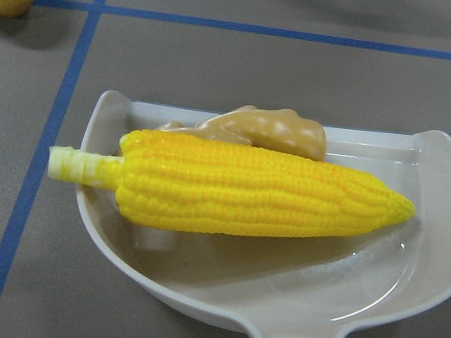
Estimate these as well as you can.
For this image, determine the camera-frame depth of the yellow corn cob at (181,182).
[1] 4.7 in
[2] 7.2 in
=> 2
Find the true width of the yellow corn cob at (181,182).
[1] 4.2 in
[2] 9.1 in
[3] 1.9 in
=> 3
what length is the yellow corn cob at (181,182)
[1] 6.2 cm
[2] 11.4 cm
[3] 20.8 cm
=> 3
